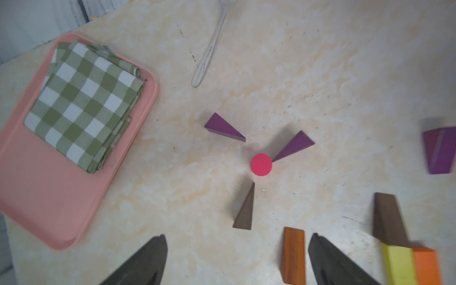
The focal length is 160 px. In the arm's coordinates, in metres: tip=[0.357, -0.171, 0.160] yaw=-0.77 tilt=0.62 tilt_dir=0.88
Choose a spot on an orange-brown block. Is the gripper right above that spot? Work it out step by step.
Orange-brown block: at (293, 253)
Spot straight below the gripper: (239, 202)
Offset right in the image ≈ 0.073 m
Offset up in the image ≈ -0.061 m
Image right, in the arm's axes = (cos(yaw), sin(yaw)) = (cos(-0.77), sin(-0.77)) = (0.718, -0.696)
Image up, in the arm's axes = (-sin(yaw), cos(yaw)) = (0.696, 0.718)
Move = offset right × image right + offset up × image up = 0.073 × (0.718, -0.696) + (-0.061) × (0.696, 0.718) = (0.010, -0.095) m
Target = tip + move = (0.357, -0.171) + (0.010, -0.095) = (0.367, -0.266) m
Length of the move = √(0.010² + (-0.095)²) = 0.096 m
Lined up (within 0.02 m)? 0.096 ≥ 0.02, so no
